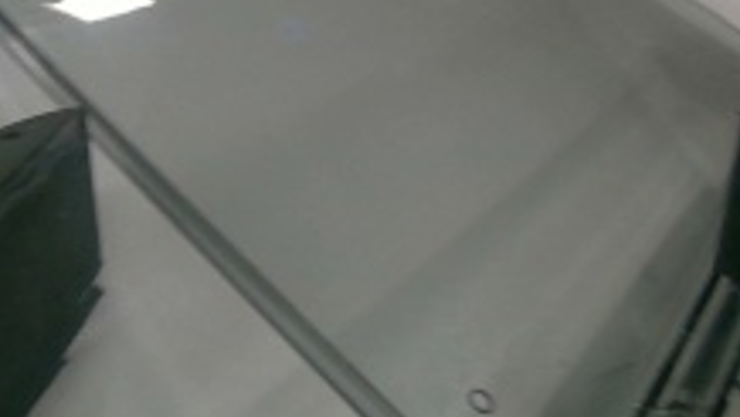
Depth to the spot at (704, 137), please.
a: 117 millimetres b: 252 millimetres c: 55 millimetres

b

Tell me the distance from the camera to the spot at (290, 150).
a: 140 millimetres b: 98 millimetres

a

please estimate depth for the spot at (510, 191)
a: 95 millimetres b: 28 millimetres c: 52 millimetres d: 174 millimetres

d

